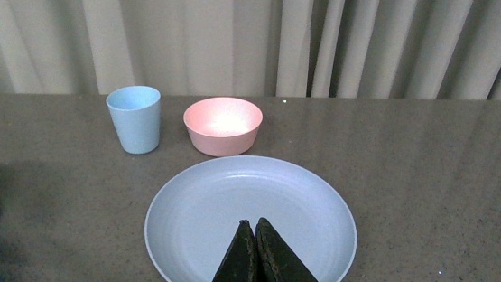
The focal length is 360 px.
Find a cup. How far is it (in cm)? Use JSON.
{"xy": [144, 130], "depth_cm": 52.6}
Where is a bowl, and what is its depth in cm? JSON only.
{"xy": [222, 125], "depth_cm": 60.5}
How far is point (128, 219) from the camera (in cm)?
43.6
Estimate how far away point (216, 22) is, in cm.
62.7
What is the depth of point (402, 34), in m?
0.641
